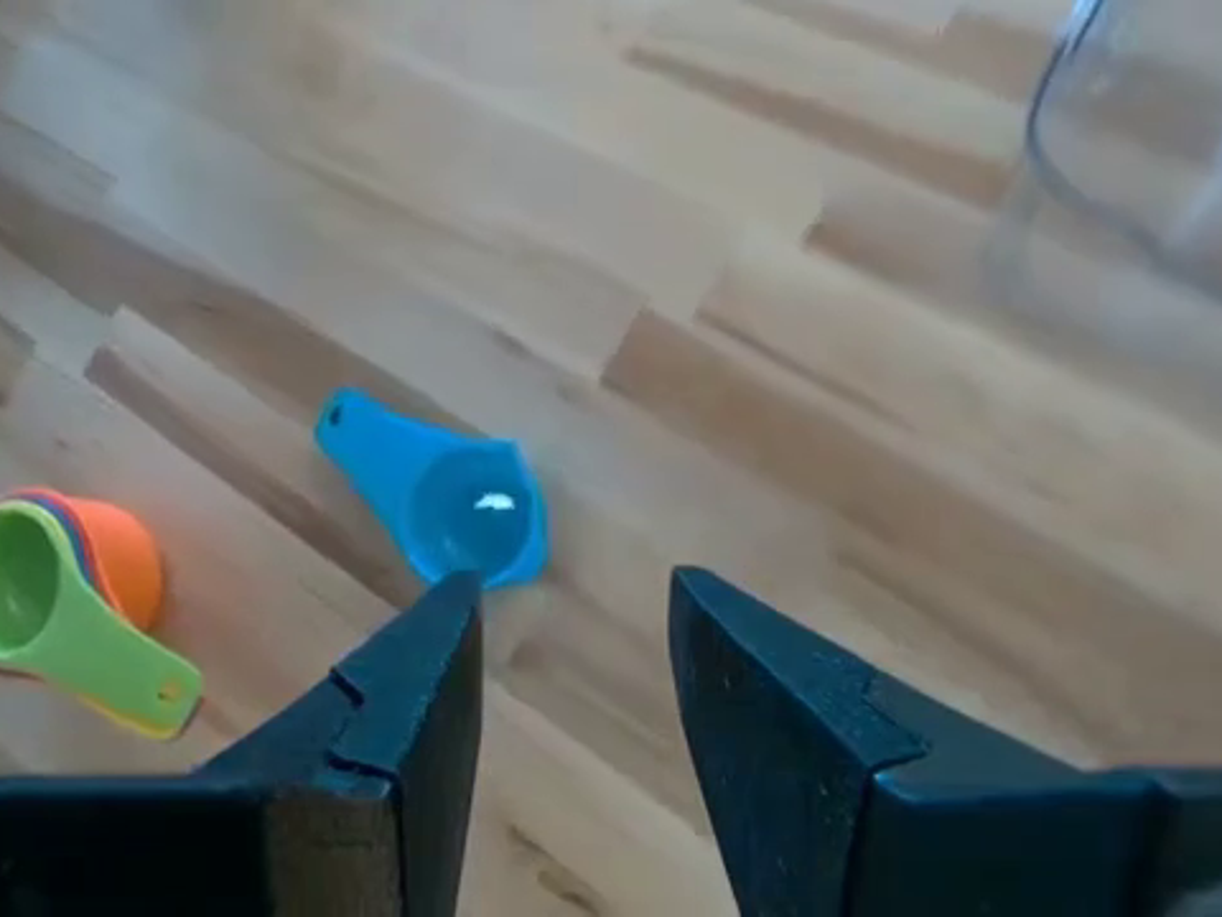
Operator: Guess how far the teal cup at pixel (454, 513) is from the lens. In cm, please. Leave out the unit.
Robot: 35.0
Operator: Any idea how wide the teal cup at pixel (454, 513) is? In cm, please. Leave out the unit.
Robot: 5.8
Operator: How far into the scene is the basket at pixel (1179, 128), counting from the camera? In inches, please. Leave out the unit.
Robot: 12.0
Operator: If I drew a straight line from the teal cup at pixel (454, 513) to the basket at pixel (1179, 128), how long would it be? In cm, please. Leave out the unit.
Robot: 31.3
